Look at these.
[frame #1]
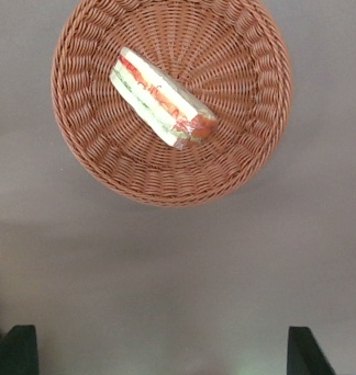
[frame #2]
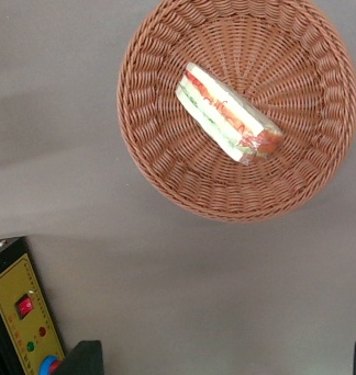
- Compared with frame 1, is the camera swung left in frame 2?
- Yes.
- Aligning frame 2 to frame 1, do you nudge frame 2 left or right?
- Left.
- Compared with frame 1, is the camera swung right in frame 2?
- No.
